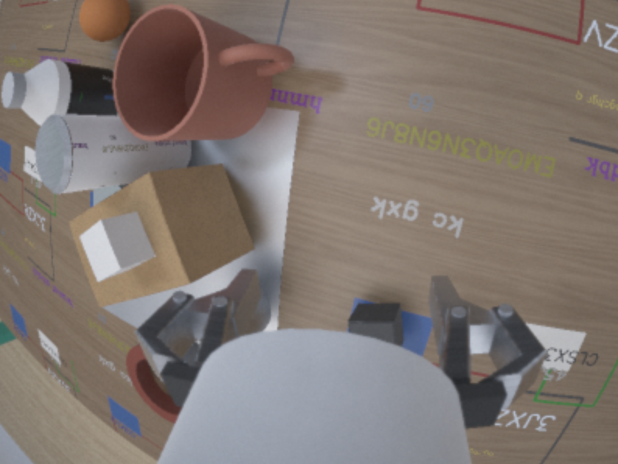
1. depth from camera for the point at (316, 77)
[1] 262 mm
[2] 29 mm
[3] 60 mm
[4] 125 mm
[1]
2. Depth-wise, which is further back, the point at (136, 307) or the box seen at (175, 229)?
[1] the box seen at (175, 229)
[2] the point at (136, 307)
[2]
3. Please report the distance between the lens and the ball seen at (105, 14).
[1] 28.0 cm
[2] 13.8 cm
[1]
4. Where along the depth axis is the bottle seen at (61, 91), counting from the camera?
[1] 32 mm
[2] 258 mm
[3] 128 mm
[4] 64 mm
[2]
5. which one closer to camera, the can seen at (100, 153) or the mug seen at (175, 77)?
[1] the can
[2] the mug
[1]
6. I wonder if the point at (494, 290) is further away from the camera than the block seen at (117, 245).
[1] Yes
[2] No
[1]
